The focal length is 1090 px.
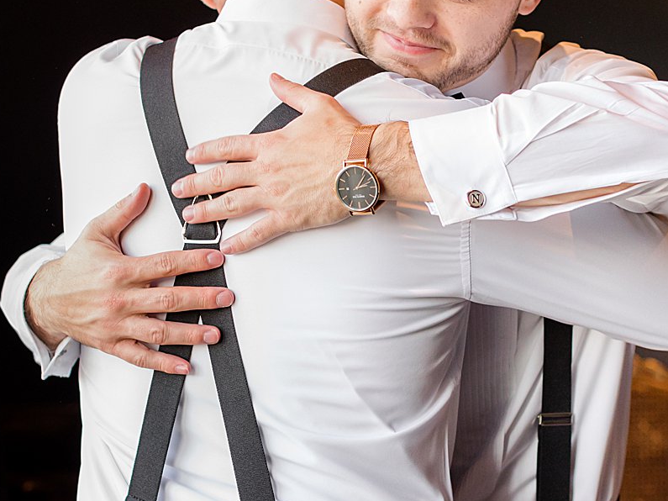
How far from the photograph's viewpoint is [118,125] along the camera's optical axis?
0.93 m

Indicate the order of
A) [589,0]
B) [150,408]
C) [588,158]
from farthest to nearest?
[589,0] > [150,408] > [588,158]

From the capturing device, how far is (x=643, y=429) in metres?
2.19

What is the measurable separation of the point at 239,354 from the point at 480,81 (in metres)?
0.34

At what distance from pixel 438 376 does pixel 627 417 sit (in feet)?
0.80

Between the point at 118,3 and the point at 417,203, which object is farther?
the point at 118,3

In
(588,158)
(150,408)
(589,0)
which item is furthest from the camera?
(589,0)

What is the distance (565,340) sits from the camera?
1011 millimetres

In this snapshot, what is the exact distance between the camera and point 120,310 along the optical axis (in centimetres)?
94

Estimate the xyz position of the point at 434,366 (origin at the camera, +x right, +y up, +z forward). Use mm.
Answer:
(84, -96, 912)

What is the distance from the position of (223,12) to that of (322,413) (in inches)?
14.2

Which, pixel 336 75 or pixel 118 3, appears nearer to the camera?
pixel 336 75

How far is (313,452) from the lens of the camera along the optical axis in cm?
91

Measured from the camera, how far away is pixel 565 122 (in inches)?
30.8

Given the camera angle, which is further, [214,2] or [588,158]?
[214,2]

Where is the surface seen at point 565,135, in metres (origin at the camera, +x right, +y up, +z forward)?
(0.17, 0.08, 0.78)

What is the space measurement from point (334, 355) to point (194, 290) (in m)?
0.13

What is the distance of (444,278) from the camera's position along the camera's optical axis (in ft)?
2.86

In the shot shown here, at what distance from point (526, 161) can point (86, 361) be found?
48 centimetres

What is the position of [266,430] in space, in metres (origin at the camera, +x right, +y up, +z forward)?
(-0.06, -0.15, 0.91)

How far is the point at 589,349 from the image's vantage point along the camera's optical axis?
1.03 m

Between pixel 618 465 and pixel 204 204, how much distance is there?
49 cm

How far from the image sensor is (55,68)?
1.33 m
